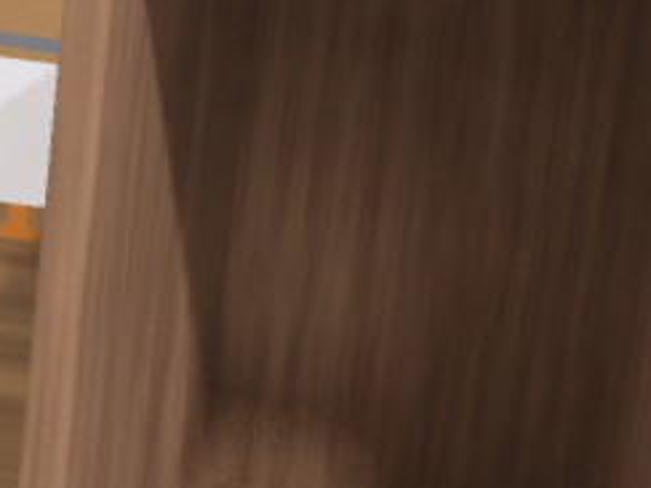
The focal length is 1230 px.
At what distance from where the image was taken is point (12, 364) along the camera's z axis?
0.709ft

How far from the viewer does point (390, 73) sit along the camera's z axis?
0.639 ft

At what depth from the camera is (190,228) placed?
0.175 m

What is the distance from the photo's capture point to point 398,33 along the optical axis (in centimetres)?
19.4

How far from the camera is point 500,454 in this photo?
204 mm

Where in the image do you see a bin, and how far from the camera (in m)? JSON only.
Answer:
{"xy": [390, 270], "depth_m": 0.201}

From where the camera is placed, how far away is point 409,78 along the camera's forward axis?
195 millimetres

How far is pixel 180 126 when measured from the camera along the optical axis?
160 millimetres
